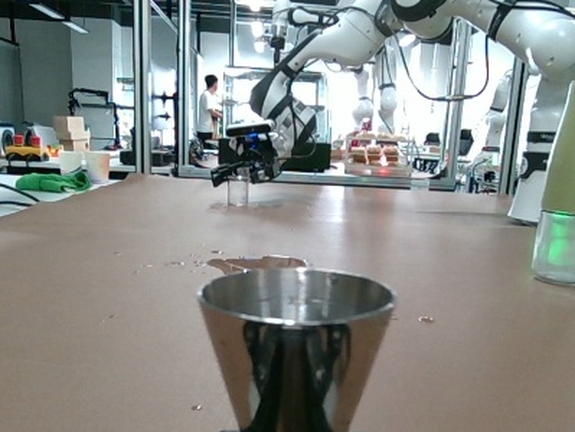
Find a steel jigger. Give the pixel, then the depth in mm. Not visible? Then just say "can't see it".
(296, 380), 112 mm
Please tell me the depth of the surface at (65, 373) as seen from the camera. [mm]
352
